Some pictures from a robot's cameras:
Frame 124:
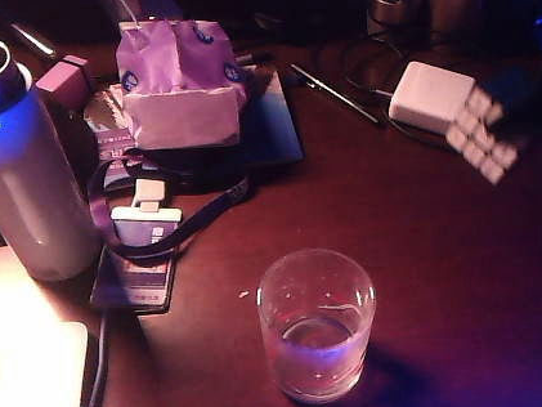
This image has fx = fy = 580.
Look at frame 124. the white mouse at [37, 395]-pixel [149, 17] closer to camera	white mouse at [37, 395]
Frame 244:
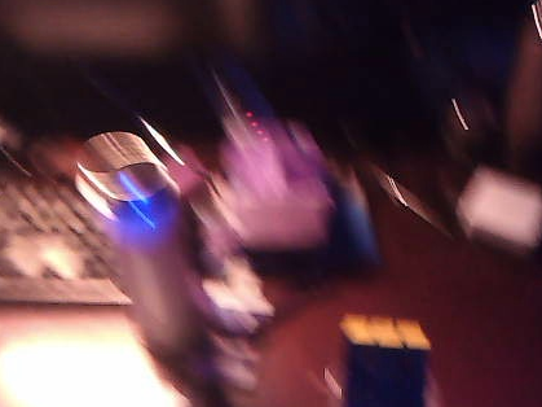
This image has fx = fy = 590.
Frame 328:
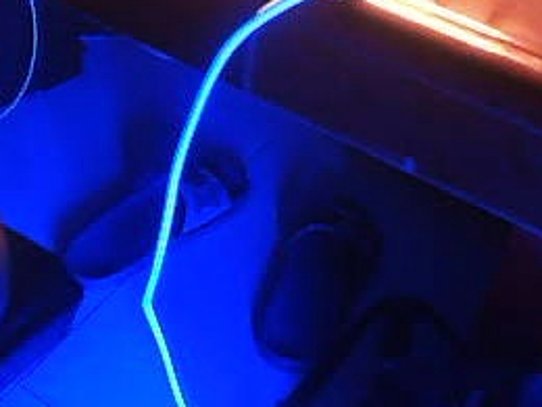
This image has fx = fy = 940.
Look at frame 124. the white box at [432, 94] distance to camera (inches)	24.0
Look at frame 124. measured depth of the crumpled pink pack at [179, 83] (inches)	21.1
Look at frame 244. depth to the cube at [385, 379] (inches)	15.7
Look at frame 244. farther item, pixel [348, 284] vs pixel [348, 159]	pixel [348, 159]
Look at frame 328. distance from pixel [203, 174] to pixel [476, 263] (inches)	15.1
